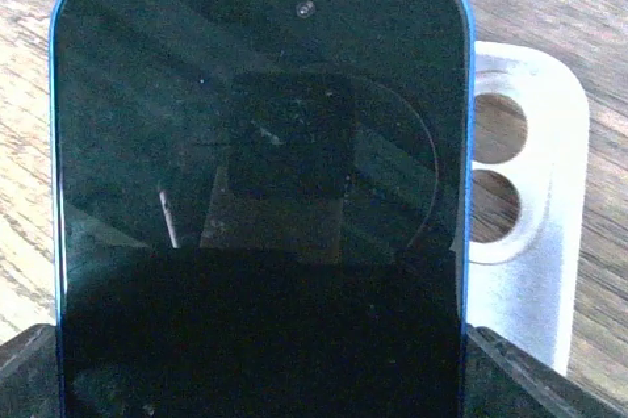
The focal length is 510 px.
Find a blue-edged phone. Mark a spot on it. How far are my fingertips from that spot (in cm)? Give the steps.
Where the fingertips would meet: at (260, 358), depth ≈ 9.5 cm
Blue-edged phone: at (262, 120), depth ≈ 8.4 cm
Forward = object depth - fingertip depth = 8.4 - 9.5 = -1.1 cm
Right of the fingertips ≈ 0.0 cm
Down from the fingertips ≈ -4.3 cm
Distance = √(forward² + right² + down²) = √((-1.1)² + 0.0² + (-4.3)²) = 4.4 cm
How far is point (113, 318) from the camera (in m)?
0.089
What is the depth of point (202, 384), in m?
0.086
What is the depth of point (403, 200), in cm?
8.4
